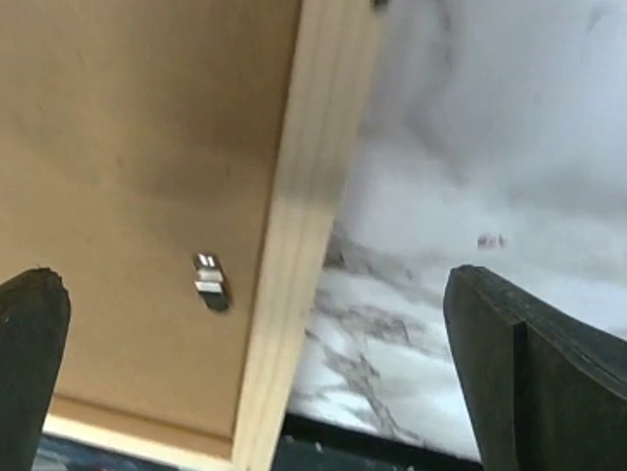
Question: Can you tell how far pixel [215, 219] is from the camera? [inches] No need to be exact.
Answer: 7 inches.

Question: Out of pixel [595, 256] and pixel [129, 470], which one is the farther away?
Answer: Pixel [129, 470].

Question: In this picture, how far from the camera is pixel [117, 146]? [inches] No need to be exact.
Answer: 7 inches.

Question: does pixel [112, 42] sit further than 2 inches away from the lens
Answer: Yes.

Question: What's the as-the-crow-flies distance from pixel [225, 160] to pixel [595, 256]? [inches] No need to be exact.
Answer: 4 inches.

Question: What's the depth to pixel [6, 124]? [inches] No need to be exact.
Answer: 7 inches.

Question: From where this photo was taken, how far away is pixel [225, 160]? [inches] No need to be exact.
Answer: 7 inches.

